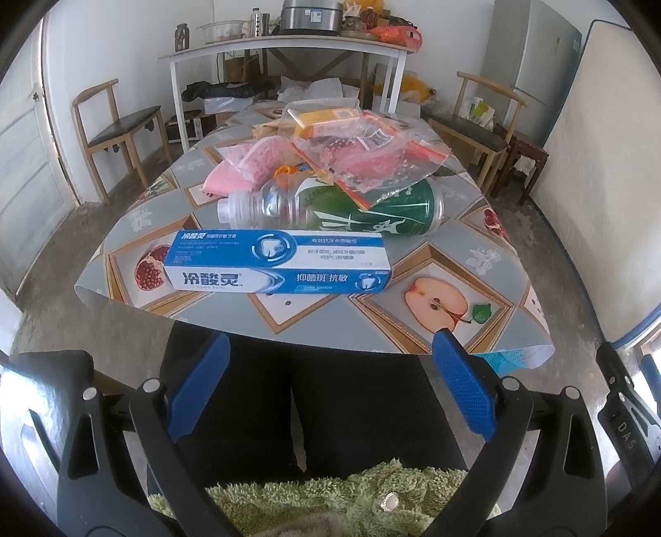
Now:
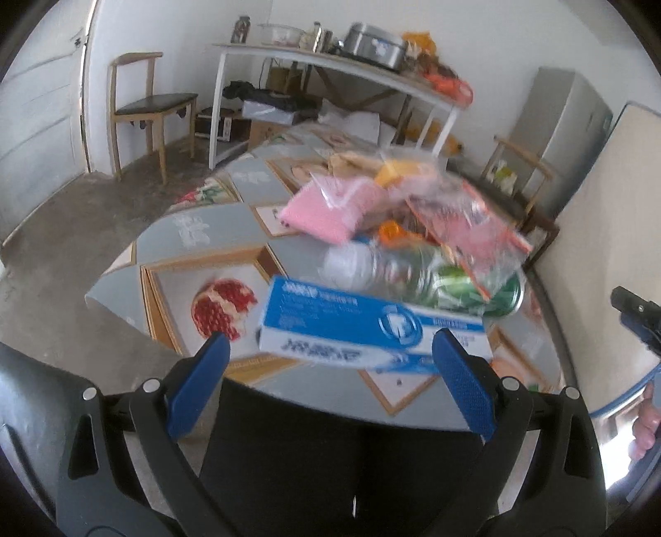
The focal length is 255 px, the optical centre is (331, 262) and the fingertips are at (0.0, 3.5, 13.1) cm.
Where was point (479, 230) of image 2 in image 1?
[376, 151]
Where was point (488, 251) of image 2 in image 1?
[383, 167]
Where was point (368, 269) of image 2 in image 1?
[246, 208]
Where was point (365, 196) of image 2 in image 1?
[264, 151]
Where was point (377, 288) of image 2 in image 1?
[262, 223]
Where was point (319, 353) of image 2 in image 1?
[209, 282]
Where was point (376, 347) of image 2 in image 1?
[247, 268]
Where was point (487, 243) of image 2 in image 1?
[383, 160]
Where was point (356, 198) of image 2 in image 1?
[255, 156]
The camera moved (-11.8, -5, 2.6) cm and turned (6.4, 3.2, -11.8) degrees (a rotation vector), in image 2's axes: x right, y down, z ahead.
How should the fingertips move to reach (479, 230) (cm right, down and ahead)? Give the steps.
In image 1: (376, 151)
Lens distortion: too large to triangulate
Depth ≈ 27.2 cm
Right of the camera ≈ 18.1 cm
Down from the camera ≈ -3.9 cm
From the fingertips = (right, down, depth) - fingertips = (18.1, -3.9, 27.2) - (0.0, 3.5, 13.1) = (18.1, -7.4, 14.1) cm
Between the fingers? no
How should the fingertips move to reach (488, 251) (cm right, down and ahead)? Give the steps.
In image 1: (383, 167)
Lens distortion: too large to triangulate
Depth ≈ 25.4 cm
Right of the camera ≈ 18.2 cm
Down from the camera ≈ -1.2 cm
From the fingertips = (right, down, depth) - fingertips = (18.2, -1.2, 25.4) - (0.0, 3.5, 13.1) = (18.2, -4.7, 12.3) cm
Between the fingers? no
